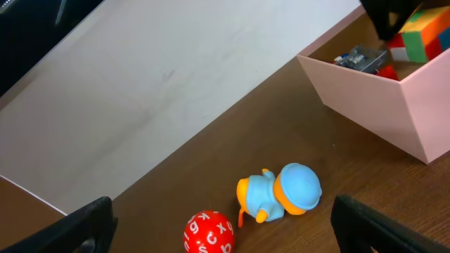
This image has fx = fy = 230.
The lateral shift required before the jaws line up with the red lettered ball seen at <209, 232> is 19 millimetres to the left.
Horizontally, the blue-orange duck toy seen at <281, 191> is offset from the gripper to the right.
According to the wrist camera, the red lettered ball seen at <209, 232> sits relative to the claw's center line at 154 millimetres down.
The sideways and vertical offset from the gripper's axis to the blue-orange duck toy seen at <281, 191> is 64 millimetres to the right and 108 millimetres down.
